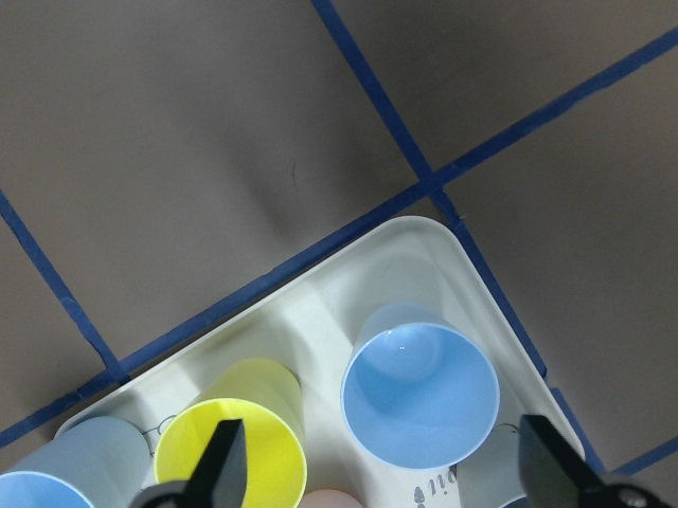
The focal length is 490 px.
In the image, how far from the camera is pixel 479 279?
0.30 metres

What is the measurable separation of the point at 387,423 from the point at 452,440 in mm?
38

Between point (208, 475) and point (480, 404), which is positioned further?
point (480, 404)

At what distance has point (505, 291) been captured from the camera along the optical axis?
31.8 centimetres

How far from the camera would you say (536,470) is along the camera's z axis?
0.412 ft

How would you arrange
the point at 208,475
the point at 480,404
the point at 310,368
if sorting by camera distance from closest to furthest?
the point at 208,475, the point at 480,404, the point at 310,368

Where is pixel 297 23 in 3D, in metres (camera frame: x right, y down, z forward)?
(-0.027, -0.139, 0.294)

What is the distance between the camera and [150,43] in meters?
0.30

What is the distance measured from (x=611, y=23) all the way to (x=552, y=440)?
0.27 meters

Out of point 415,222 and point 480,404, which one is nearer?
point 480,404

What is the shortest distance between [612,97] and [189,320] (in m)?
0.30

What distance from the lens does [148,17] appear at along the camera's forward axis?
0.965 ft

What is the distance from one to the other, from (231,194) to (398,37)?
14.0 centimetres

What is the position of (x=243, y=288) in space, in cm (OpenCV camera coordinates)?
(-6.4, 2.1, 31.8)

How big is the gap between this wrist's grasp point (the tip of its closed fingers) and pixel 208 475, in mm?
63

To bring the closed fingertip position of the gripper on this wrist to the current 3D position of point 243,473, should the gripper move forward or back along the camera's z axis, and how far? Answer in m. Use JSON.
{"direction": "back", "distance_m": 0.026}

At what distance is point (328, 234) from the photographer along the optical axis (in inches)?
12.33

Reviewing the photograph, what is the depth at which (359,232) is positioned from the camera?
1.027 feet

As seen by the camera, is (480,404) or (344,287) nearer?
(480,404)

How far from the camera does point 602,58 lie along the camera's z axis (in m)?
0.30

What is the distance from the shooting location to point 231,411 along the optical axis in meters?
0.31

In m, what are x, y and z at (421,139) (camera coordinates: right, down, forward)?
(0.049, -0.072, 0.304)

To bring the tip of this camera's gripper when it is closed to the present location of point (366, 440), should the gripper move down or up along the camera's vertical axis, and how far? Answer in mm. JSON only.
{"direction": "down", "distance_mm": 36}

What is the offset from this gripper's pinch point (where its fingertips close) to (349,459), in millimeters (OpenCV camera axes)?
(-8, 81, 174)

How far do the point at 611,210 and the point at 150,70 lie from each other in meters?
0.30

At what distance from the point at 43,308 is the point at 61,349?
3.0 cm

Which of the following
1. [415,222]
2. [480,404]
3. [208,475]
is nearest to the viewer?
[208,475]
